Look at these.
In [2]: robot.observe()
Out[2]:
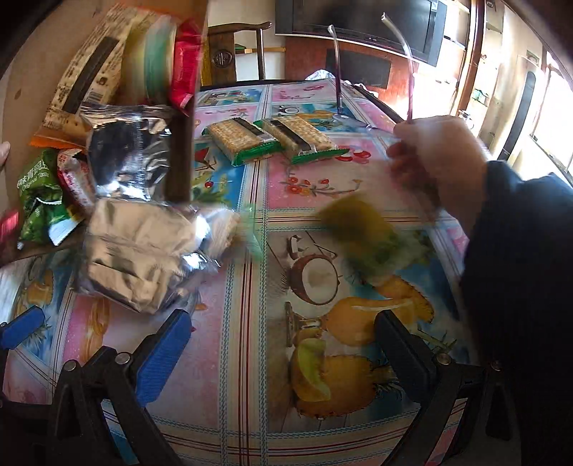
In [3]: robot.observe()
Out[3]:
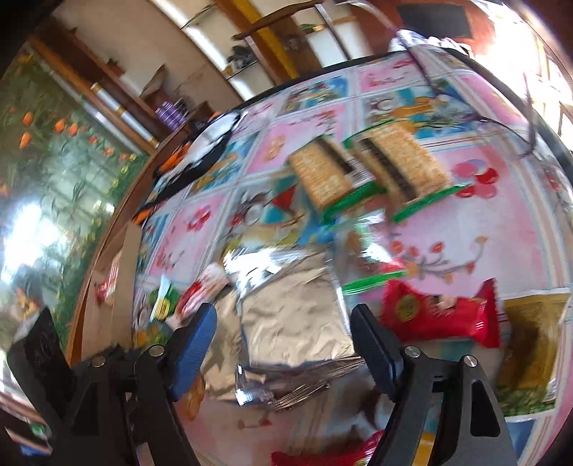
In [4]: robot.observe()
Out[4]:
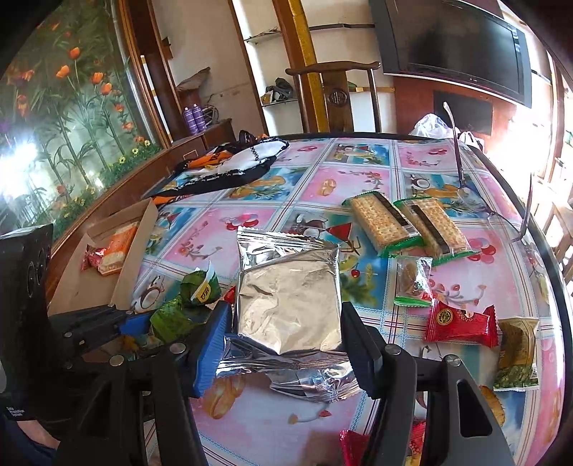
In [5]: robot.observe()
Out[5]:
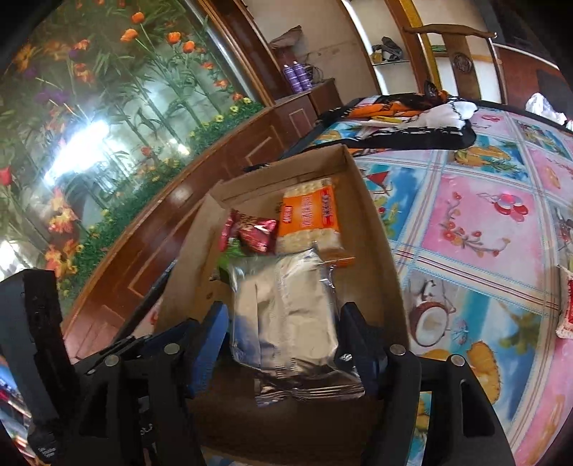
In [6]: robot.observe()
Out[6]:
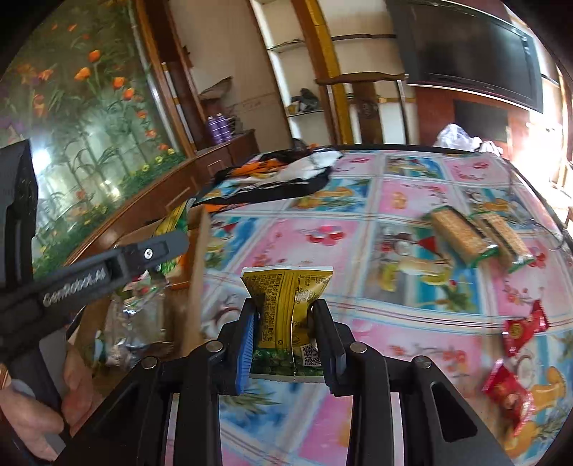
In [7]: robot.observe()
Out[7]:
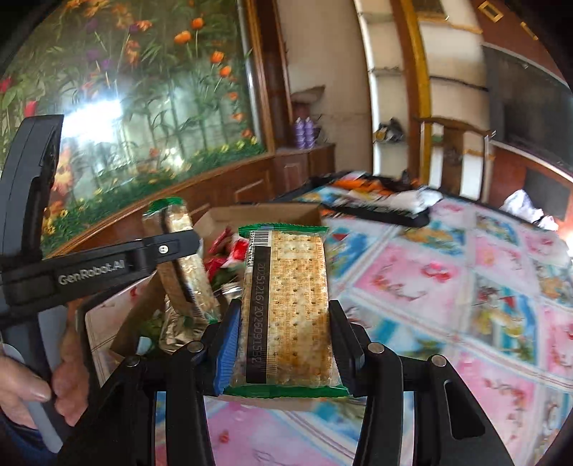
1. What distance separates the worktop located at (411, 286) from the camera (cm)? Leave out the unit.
23.3
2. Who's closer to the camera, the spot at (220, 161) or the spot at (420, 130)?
spot at (420, 130)
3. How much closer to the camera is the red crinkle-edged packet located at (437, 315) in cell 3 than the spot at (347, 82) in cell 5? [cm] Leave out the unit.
113.4
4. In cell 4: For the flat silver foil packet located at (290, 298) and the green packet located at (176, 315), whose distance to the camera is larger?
green packet
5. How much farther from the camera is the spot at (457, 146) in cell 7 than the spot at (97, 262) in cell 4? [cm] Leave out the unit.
45.3
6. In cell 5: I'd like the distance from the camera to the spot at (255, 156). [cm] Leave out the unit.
113.3
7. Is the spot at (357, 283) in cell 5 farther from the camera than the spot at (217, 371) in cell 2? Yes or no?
Yes.
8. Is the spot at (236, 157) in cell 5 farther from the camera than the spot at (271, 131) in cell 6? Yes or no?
No.
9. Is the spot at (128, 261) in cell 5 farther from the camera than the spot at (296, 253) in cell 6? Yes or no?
Yes.
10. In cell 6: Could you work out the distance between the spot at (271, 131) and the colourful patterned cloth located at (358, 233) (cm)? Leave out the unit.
159.8
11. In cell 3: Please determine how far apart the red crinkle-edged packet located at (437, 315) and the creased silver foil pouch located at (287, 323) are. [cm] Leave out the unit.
7.6
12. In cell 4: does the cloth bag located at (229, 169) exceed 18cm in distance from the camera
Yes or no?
Yes.
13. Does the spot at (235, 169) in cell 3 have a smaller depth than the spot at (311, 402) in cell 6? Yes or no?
No.
